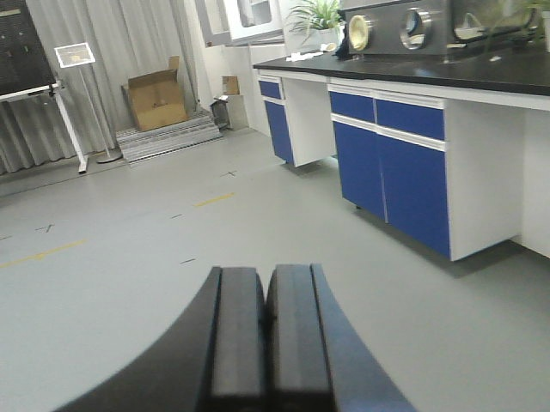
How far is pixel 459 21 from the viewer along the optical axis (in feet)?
5.040

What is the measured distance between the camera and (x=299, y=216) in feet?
7.597

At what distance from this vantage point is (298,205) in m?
2.454

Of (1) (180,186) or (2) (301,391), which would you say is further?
(1) (180,186)

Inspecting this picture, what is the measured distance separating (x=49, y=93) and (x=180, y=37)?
1.541 m

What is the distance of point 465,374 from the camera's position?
119.2cm

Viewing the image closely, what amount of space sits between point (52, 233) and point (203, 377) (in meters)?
2.992

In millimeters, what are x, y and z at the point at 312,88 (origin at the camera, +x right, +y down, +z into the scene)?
(293, -622, 2690)

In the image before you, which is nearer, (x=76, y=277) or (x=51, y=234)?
(x=76, y=277)

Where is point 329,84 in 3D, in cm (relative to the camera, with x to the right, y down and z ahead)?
(30.2, -48.9, 202.6)

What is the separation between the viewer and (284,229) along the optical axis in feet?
7.232

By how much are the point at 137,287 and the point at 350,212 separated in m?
1.126

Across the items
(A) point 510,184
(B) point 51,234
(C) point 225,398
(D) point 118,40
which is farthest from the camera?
(D) point 118,40

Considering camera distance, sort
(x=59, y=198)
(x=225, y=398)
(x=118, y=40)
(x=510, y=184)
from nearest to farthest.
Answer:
(x=225, y=398)
(x=510, y=184)
(x=59, y=198)
(x=118, y=40)

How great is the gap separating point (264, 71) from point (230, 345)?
282.5cm

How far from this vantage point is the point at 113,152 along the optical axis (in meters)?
4.580

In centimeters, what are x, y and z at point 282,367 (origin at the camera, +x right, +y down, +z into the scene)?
(0.3, 3.5, 8.3)

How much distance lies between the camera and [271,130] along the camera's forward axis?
3.077 metres

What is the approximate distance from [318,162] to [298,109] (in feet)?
1.706

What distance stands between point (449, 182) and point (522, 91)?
1.485 ft

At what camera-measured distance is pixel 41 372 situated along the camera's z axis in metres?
1.517

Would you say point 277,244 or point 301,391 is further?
point 277,244

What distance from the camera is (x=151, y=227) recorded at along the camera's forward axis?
253.5cm
